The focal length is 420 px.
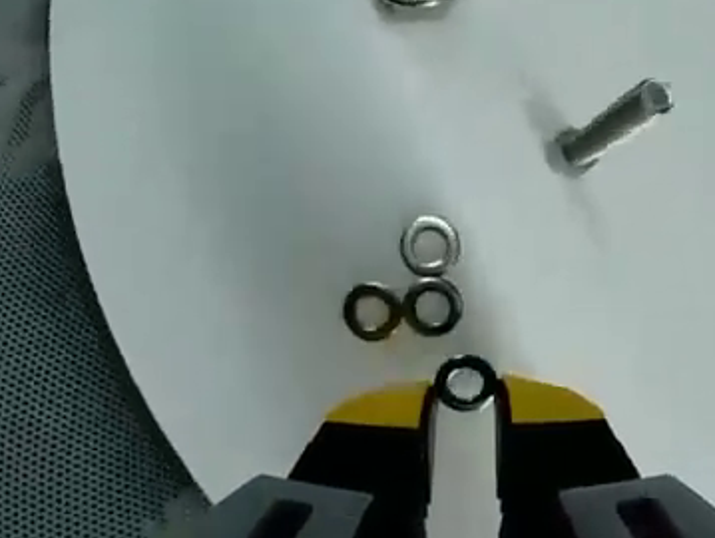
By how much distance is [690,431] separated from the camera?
0.122m

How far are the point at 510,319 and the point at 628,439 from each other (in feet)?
0.232

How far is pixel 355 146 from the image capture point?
0.139 meters

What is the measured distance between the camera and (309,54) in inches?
5.52

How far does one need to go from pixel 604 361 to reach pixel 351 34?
0.150m

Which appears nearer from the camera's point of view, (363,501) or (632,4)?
(363,501)

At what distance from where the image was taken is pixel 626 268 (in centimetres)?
12.5

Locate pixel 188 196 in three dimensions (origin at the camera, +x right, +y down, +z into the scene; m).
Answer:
(-0.066, -0.025, 0.151)

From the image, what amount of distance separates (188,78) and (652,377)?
21.4cm

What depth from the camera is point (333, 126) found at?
140 mm

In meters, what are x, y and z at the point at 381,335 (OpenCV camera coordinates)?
(0.007, 0.022, 0.140)

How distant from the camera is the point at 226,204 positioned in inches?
5.85

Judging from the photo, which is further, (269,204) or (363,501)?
(269,204)

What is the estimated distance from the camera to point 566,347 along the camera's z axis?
13.0cm

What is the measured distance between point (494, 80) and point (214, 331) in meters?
0.137

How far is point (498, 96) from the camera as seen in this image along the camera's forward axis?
0.424 ft

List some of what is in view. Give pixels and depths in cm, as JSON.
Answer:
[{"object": "small dark washer", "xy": [467, 381], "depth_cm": 12.5}, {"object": "thinner bolt", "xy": [612, 124], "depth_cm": 8.6}]
